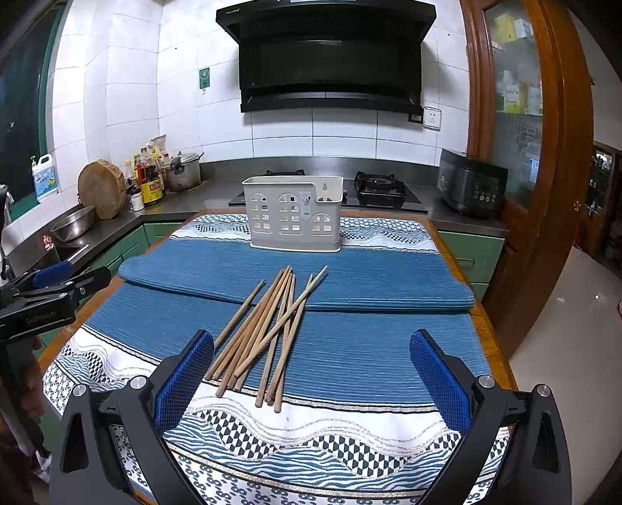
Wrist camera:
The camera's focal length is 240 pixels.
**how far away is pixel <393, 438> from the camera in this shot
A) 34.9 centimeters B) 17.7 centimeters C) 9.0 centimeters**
B

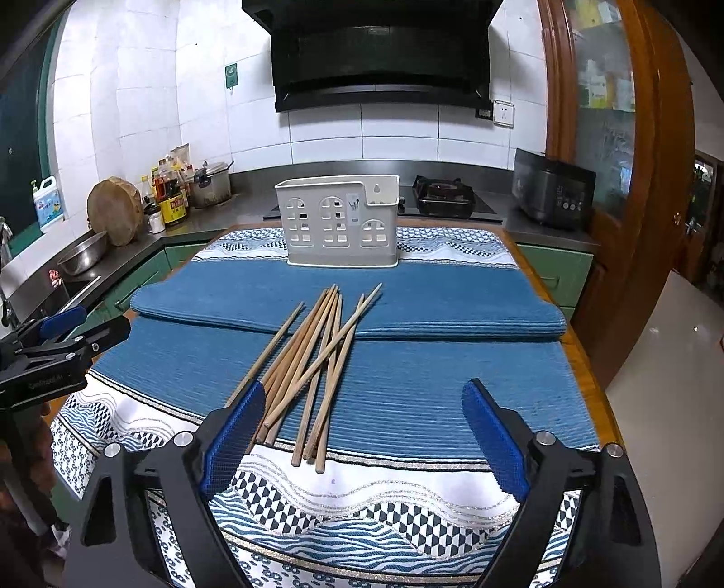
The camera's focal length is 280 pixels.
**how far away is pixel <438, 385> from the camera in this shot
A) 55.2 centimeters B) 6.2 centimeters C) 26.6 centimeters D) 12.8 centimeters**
C

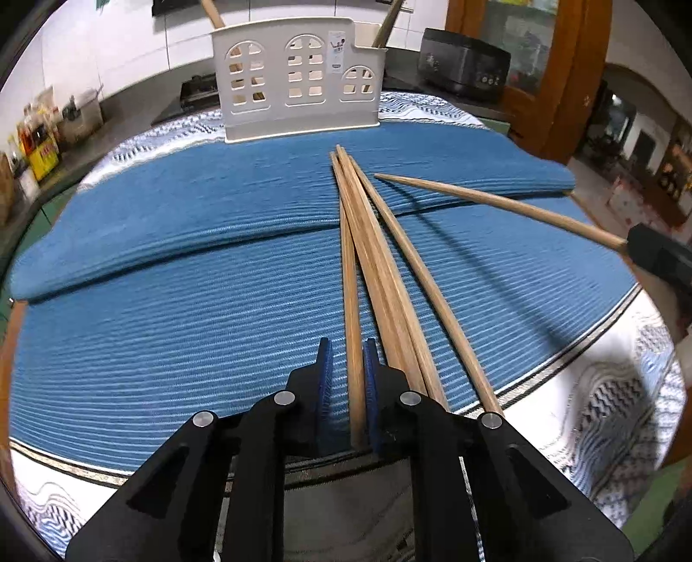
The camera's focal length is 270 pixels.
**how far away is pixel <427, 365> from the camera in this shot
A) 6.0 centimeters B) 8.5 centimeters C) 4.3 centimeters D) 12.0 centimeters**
D

